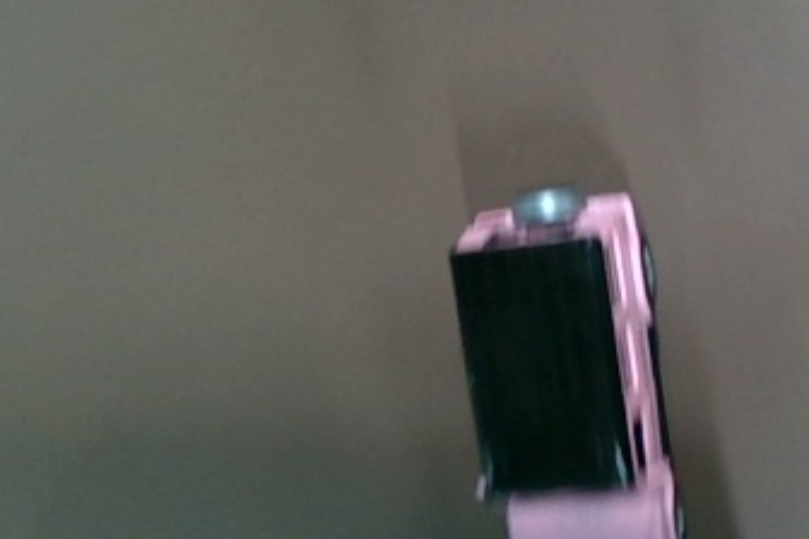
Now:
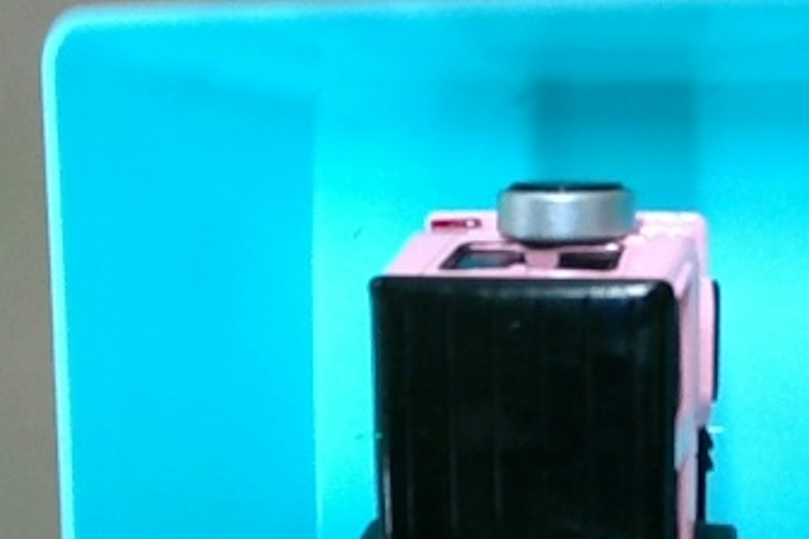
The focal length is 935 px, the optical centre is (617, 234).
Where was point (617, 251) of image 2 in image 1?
moved
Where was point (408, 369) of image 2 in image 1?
moved
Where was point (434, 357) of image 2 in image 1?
moved
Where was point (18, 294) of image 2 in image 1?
out of view
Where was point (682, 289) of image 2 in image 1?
moved
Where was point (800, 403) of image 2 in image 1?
out of view
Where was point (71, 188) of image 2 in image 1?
out of view
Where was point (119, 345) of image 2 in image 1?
out of view
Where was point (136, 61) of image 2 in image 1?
out of view
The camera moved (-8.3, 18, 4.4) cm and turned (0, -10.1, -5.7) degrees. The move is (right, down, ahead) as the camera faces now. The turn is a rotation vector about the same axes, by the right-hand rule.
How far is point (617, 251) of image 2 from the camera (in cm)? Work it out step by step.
Same point in image 1: it moved, so can't triangulate
Depth ≈ 13.3 cm
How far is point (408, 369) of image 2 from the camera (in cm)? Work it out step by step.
Same point in image 1: it moved, so can't triangulate
Depth ≈ 12.5 cm
